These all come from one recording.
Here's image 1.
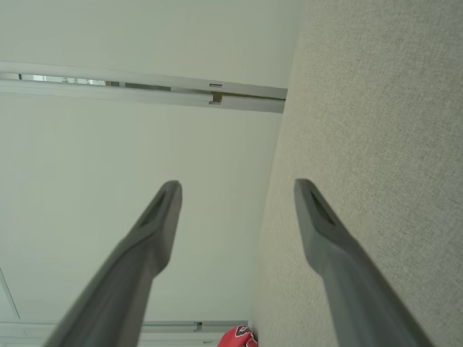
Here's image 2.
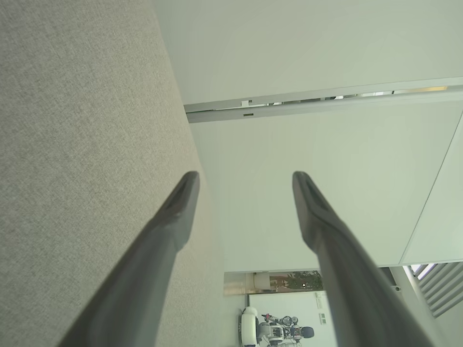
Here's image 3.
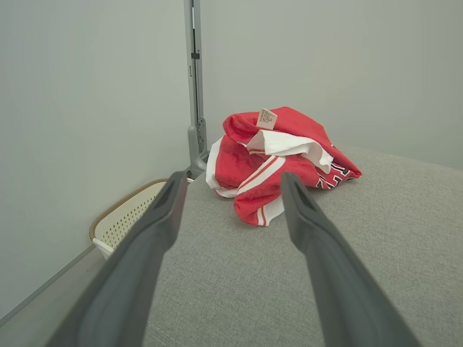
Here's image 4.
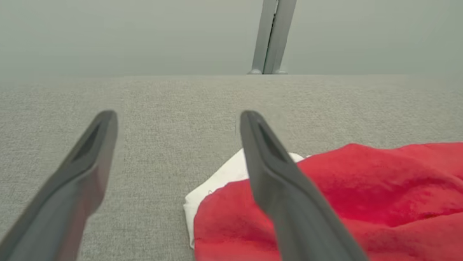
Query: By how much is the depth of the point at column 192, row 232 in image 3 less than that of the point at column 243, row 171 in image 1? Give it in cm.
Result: 63
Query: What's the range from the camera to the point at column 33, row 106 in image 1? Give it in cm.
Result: 80
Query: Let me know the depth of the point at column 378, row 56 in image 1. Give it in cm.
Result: 24
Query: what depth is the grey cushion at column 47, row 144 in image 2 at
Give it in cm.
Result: 16
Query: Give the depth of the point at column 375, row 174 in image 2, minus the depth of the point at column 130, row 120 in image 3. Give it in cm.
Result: 24
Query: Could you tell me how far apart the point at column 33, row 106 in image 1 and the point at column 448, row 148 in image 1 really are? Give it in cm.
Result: 96
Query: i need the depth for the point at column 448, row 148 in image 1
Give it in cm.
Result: 18
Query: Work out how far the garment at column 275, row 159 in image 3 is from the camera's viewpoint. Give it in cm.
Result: 29
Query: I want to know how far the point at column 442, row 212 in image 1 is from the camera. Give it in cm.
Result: 18
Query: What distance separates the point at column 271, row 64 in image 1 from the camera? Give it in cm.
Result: 78
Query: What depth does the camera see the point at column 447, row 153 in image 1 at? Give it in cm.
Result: 18
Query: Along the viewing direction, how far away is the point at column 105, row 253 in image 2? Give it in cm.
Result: 22
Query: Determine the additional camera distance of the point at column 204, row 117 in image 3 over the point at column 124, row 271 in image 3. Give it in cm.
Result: 95
